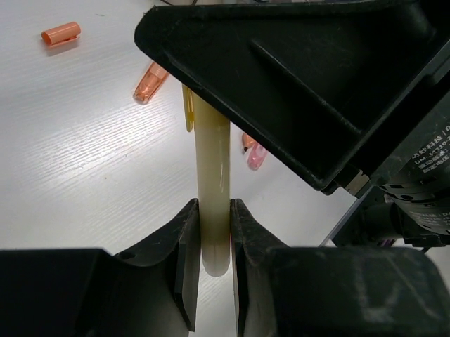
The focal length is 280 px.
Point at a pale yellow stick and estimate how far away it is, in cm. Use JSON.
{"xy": [211, 126], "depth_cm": 12.1}
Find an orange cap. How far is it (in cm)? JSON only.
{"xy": [63, 34], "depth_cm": 31.1}
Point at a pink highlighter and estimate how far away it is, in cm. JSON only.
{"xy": [258, 154], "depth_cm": 41.5}
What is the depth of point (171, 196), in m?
0.342
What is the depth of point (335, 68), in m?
0.094
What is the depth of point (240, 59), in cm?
8.9
